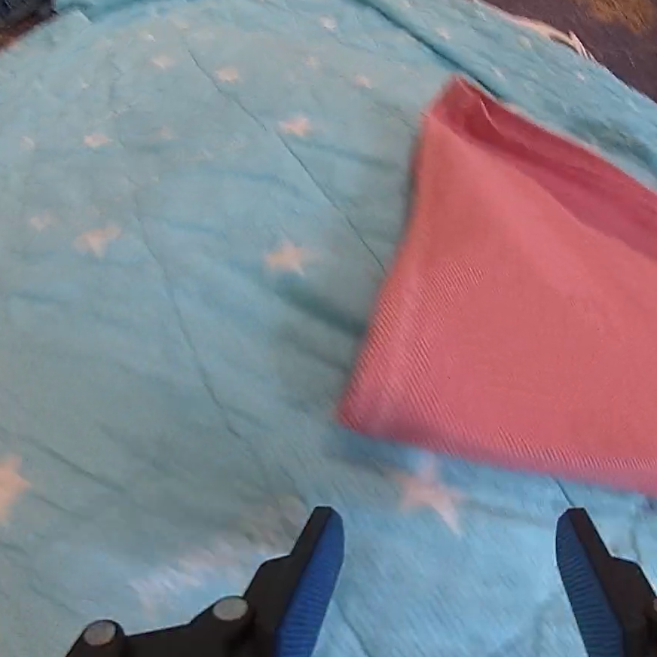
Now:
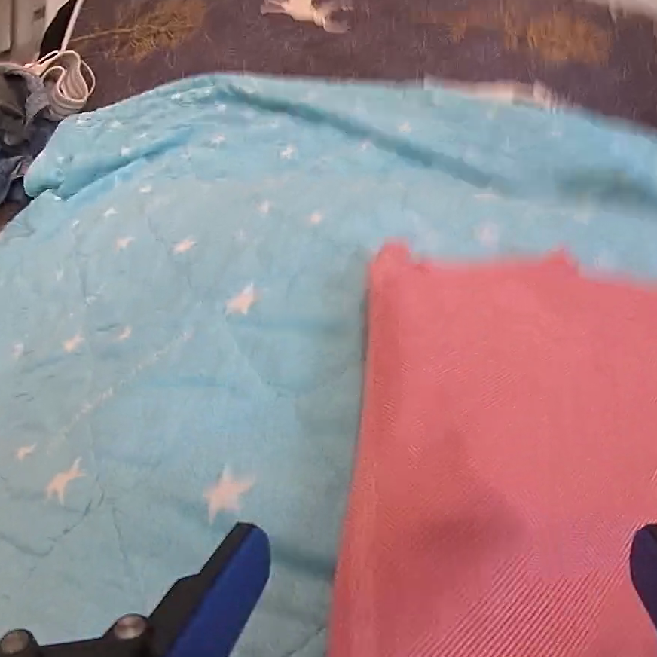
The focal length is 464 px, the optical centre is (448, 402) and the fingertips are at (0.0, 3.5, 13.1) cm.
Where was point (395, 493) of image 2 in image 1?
[429, 289]
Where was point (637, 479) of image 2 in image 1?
[615, 344]
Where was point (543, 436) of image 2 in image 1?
[552, 285]
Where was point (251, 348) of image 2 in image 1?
[305, 162]
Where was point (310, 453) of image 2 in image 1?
[360, 247]
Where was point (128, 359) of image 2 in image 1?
[174, 155]
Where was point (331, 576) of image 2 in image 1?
[368, 338]
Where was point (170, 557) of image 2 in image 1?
[222, 303]
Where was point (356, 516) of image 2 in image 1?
[394, 298]
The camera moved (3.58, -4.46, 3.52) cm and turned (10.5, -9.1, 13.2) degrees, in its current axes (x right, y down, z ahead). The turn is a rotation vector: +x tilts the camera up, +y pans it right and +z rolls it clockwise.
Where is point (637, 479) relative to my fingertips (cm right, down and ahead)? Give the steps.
Same point in image 1: (615, 344)
Lens distortion: too large to triangulate
Depth ≈ 16.9 cm
Right of the camera ≈ 7.4 cm
Down from the camera ≈ 3.0 cm
From the fingertips = (right, down, depth) − fingertips = (7.4, 3.0, 16.9) − (0.0, 3.5, 13.1) = (7.4, -0.5, 3.8) cm
Would the fingertips close on that exact spot? no
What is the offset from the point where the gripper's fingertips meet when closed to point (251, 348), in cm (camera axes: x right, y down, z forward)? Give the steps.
Same point in image 1: (305, 162)
Lens distortion: too large to triangulate
Depth ≈ 22.0 cm
Right of the camera ≈ -10.0 cm
Down from the camera ≈ -2.8 cm
From the fingertips = (right, down, depth) − fingertips = (-10.0, -2.8, 22.0) − (0.0, 3.5, 13.1) = (-10.0, -6.3, 8.9) cm
Would the fingertips close on that exact spot? no
